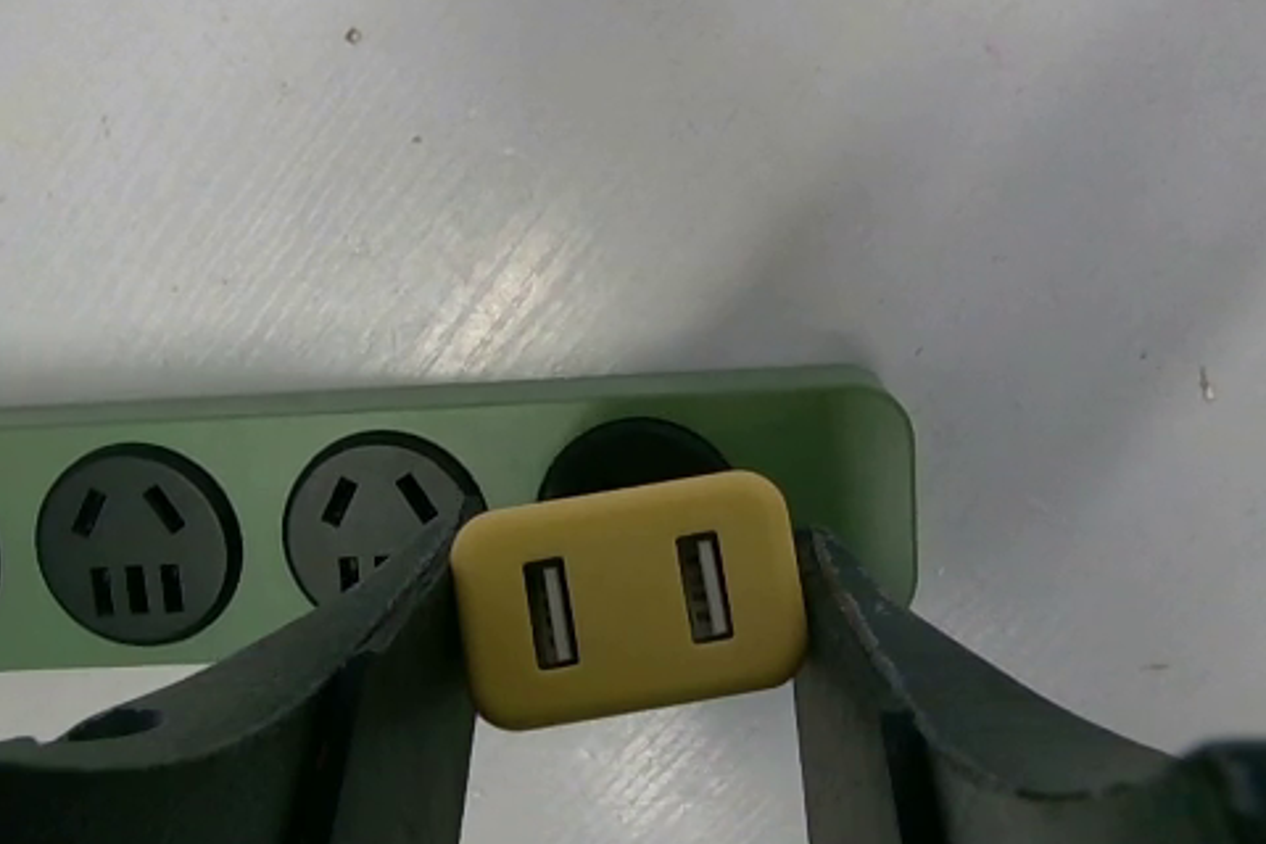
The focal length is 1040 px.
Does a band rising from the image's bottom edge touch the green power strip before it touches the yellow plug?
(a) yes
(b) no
b
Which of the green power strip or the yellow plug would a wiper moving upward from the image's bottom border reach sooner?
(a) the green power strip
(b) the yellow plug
b
